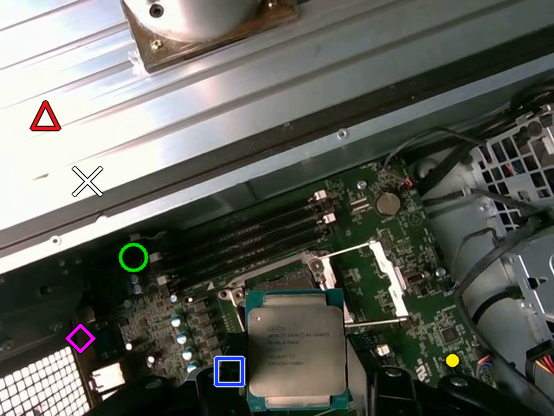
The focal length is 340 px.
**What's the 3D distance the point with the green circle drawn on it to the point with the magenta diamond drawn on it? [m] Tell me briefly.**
0.075 m

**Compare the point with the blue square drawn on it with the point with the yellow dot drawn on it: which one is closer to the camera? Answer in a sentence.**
The point with the blue square drawn on it is closer to the camera.

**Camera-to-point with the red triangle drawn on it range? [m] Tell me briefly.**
Close to 0.327 m.

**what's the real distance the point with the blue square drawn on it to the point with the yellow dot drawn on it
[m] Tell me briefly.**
0.252 m

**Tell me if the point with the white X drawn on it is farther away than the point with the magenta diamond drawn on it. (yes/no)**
Yes.

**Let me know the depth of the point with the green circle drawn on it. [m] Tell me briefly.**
Looks like 0.301 m.

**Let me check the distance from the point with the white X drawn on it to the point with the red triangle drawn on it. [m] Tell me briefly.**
About 0.079 m.

